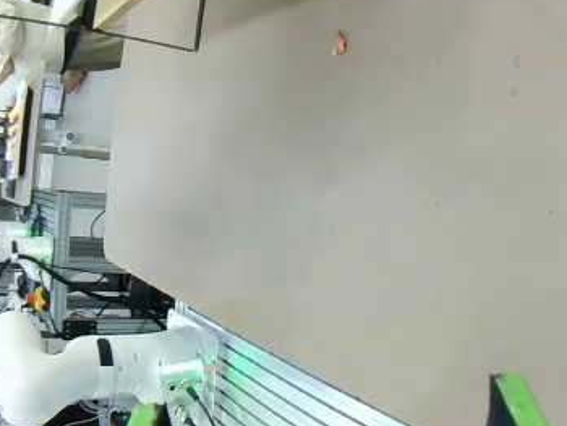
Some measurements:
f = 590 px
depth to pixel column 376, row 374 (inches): 19
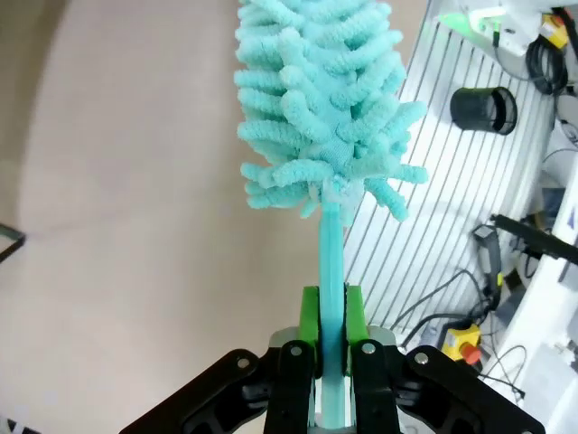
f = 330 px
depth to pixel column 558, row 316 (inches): 25
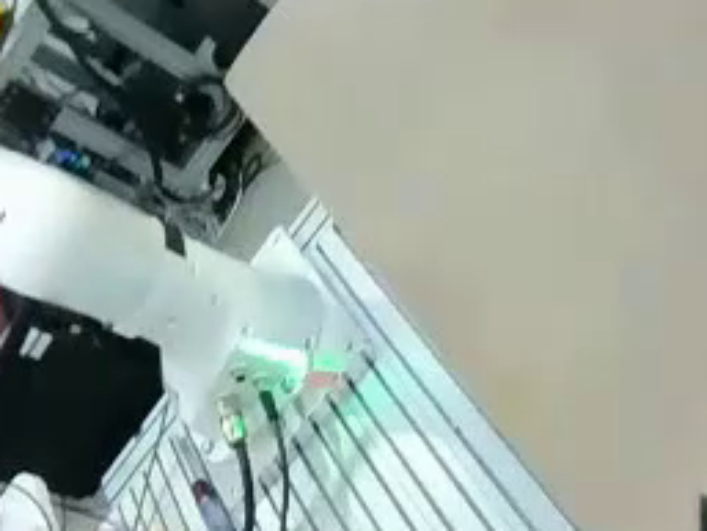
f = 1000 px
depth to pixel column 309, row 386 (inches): 40
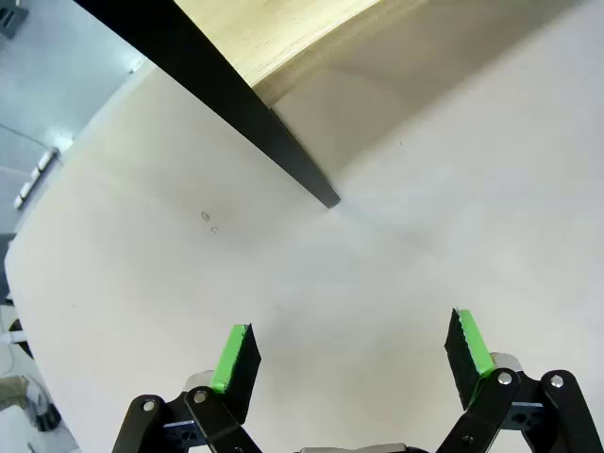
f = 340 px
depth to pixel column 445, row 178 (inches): 9
